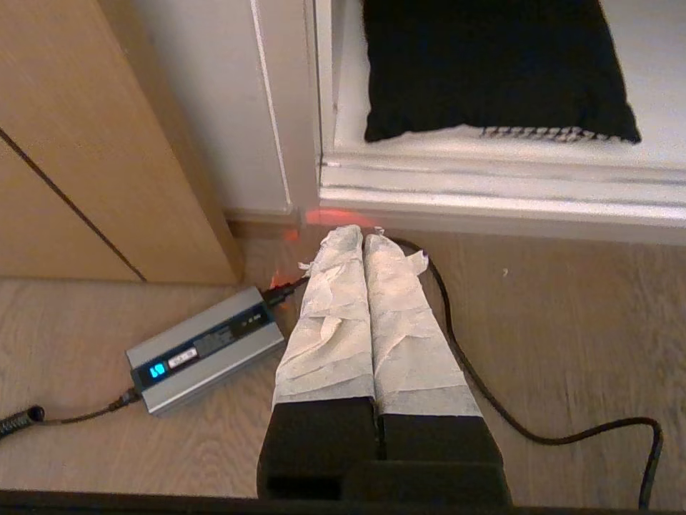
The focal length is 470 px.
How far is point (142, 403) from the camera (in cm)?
73.4
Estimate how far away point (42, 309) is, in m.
0.805
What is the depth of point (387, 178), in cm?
80.9
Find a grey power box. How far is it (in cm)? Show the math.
Pixel: (200, 351)
Edge pixels: (135, 386), (273, 315)
Apparent size = sqrt((273 - 135)^2 + (386 - 315)^2) = 155 px
Real size ≈ 22.8 cm
Distance from the camera = focal length * real size / apparent size = 470 * 22.8 / 155 = 69.1 cm
